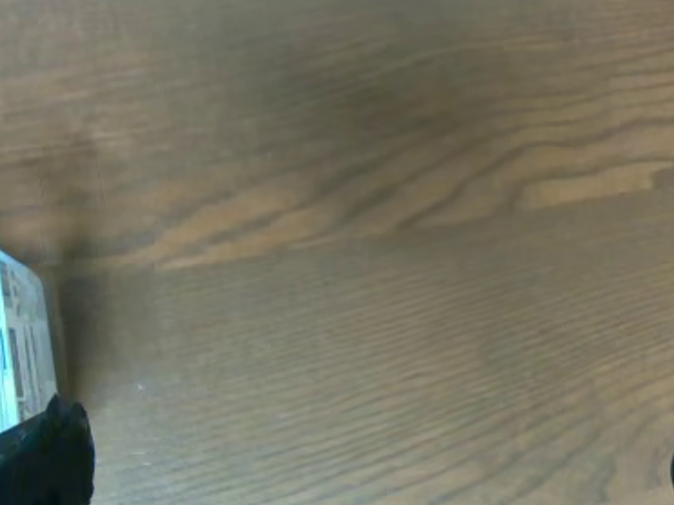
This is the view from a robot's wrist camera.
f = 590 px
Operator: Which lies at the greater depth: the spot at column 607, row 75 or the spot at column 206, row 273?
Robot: the spot at column 607, row 75
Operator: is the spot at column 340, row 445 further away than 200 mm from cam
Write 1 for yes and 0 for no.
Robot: 1
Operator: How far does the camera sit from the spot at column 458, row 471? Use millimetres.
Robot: 332 mm
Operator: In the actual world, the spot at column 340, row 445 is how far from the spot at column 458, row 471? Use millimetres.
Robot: 69 mm
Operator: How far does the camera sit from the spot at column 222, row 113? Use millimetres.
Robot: 370 mm
